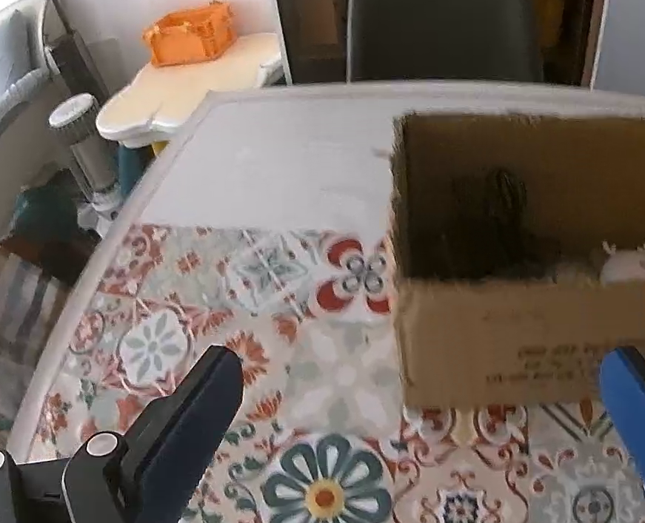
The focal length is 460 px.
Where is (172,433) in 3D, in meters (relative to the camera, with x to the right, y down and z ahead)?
(-0.031, 0.034, 0.082)

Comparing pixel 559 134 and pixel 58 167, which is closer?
pixel 559 134

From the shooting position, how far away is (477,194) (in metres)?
0.325

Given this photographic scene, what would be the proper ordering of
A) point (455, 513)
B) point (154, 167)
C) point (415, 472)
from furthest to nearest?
point (154, 167) → point (415, 472) → point (455, 513)

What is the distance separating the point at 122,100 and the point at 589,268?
1447mm

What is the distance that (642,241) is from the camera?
0.327 m

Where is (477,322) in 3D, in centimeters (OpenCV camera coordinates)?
(7.4, 3.0, 21.0)

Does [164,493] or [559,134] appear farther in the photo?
[559,134]

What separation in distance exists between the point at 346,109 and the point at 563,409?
457mm

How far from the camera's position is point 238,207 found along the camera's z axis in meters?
0.494

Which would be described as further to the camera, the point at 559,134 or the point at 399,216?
the point at 559,134

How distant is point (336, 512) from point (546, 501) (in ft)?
0.462

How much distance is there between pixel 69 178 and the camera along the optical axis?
1.876 metres

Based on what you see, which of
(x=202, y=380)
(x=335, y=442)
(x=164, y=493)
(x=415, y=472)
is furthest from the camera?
(x=335, y=442)

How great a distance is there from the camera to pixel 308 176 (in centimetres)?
50.6

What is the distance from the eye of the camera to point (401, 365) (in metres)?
0.255

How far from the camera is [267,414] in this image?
335 millimetres

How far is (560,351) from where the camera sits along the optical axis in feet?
0.728

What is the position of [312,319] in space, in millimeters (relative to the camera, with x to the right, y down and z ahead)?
(-9, 49, 383)

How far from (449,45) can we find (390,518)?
32.71 inches

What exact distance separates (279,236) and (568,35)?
3.468 feet

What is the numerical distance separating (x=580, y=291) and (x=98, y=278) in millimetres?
465

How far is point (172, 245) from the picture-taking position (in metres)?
0.477
